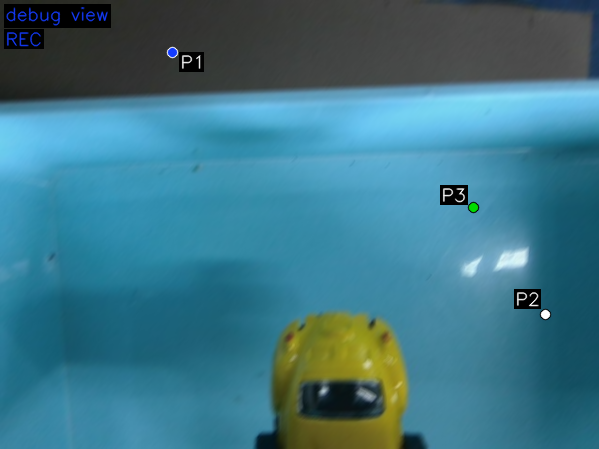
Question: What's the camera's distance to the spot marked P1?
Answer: The depth is 0.226 meters.

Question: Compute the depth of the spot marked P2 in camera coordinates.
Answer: 0.234 meters from the camera.

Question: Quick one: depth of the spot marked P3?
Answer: It's 0.231 meters away.

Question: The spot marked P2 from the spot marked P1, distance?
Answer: My estimate is 0.243 meters.

